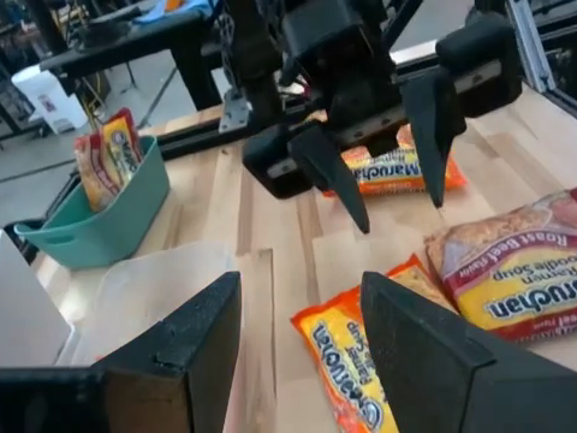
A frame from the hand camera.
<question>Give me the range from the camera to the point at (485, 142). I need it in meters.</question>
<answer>about 0.467 meters</answer>
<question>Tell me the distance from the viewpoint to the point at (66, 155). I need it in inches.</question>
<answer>about 132.1 inches</answer>
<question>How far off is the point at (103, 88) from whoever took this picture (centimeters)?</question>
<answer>about 430.7 centimeters</answer>
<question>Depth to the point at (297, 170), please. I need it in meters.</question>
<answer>about 0.313 meters</answer>
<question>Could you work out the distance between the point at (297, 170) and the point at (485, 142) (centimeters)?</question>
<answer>about 27.5 centimeters</answer>
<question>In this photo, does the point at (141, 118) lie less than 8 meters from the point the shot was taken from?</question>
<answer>yep</answer>
